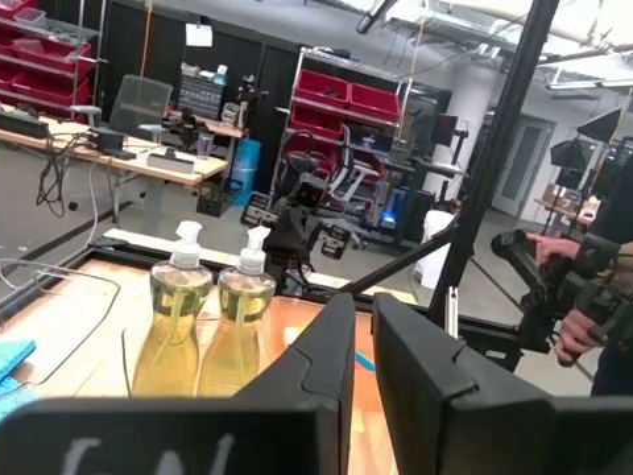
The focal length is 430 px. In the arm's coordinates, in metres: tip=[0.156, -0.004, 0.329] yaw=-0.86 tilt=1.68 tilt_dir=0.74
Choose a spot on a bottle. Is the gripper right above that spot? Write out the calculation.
Bottle: pixel (181, 277)
Where the gripper would land: below the picture
Offset right in the picture ~ -0.127 m
Offset up in the picture ~ 0.300 m
Picture right, in the arm's axes = (cos(yaw), sin(yaw)) = (cos(-0.86), sin(-0.86)) = (0.652, -0.758)
Picture up, in the arm's axes = (-sin(yaw), cos(yaw)) = (0.758, 0.652)
Move = offset right * picture right + offset up * picture up = -0.127 * (0.652, -0.758) + 0.300 * (0.758, 0.652) = (0.145, 0.292) m
New position = tip + move = (0.156, -0.004) + (0.145, 0.292) = (0.301, 0.288) m
Length of the move = sqrt(0.145**2 + 0.292**2) = 0.326 m
Lined up (within 0.02 m)? 0.326 >= 0.02, so no
